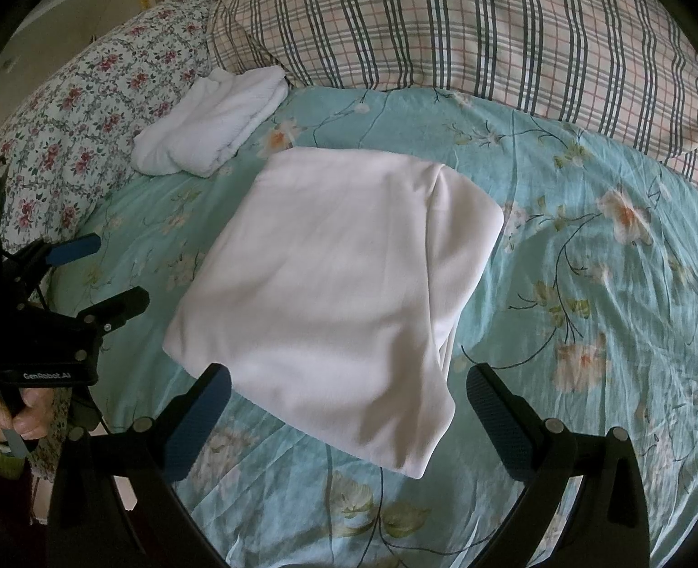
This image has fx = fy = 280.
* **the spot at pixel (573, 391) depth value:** 15.8 centimeters
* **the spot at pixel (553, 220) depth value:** 27.5 centimeters
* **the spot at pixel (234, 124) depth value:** 46.5 centimeters
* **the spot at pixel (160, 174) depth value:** 49.6 centimeters
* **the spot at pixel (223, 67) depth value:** 54.1 centimeters
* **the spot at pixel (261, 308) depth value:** 20.4 centimeters
